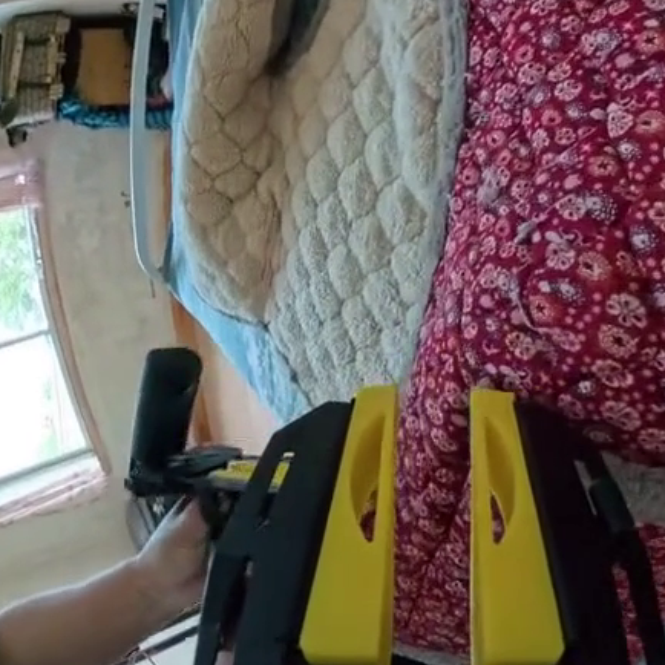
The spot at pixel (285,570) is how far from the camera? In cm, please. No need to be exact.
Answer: Roughly 7 centimetres.
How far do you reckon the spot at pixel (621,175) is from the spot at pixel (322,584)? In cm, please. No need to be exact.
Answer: The distance is about 16 centimetres.
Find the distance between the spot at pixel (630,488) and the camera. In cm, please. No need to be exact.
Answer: Looks like 13 centimetres.
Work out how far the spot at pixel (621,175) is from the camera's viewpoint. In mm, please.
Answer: The depth is 129 millimetres.
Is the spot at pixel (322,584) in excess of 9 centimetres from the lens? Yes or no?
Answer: No.
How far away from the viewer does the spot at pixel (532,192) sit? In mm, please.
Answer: The camera is 162 millimetres from the spot at pixel (532,192).
